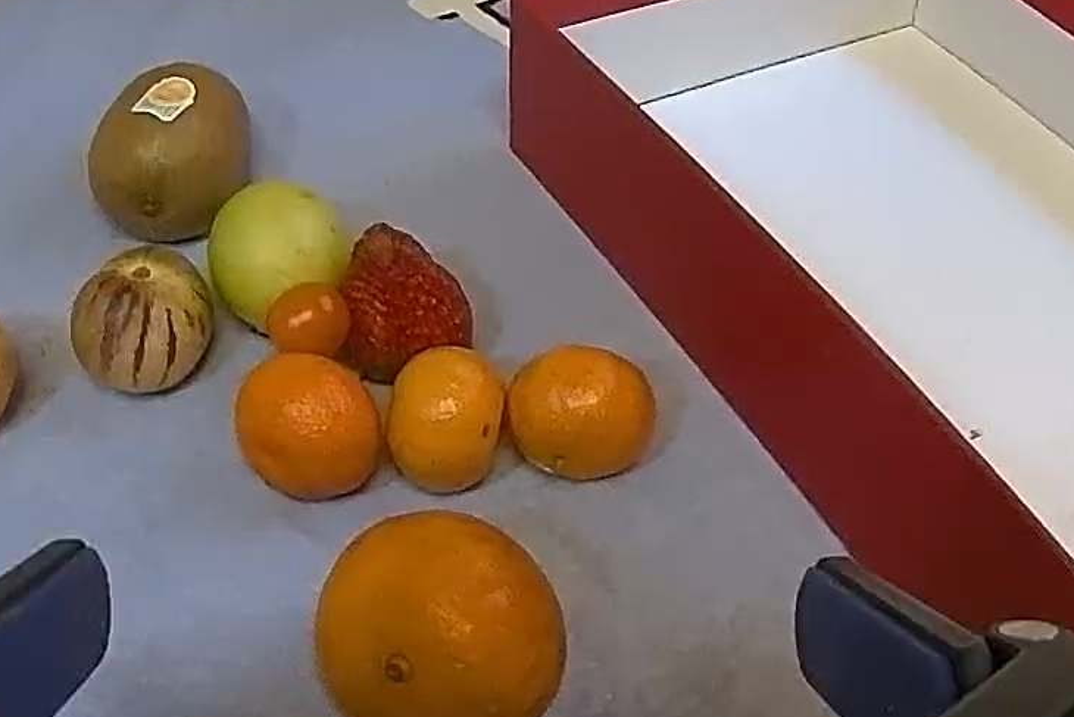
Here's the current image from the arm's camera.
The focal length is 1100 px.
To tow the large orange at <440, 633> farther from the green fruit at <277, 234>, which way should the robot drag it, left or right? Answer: right
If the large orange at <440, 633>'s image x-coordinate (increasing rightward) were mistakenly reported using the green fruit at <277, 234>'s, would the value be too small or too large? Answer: too small
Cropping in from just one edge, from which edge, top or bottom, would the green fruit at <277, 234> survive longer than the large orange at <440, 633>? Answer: bottom
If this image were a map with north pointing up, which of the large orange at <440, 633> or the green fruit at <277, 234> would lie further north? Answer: the green fruit
